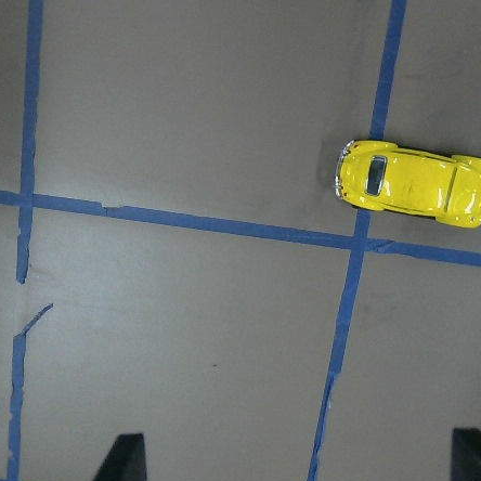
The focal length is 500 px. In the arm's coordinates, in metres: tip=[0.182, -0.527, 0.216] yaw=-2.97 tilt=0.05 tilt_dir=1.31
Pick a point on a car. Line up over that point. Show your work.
Car: at (381, 176)
Going straight down, the gripper lands at: (280, 296)
Offset right in the image: about 0.067 m
Offset up in the image: about 0.089 m
Image right, in the arm's axes = (cos(yaw), sin(yaw)) = (cos(-2.97), sin(-2.97)) = (-0.985, -0.171)
Image up, in the arm's axes = (-sin(yaw), cos(yaw)) = (0.171, -0.985)
Move = offset right * image right + offset up * image up = 0.067 * (-0.985, -0.171) + 0.089 * (0.171, -0.985) = (-0.051, -0.099) m
New position = tip + move = (0.182, -0.527) + (-0.051, -0.099) = (0.131, -0.626) m
Length of the move = sqrt((-0.051)^2 + (-0.099)^2) = 0.111 m
Lined up before moving (within 0.02 m)? 0.111 >= 0.02, so no
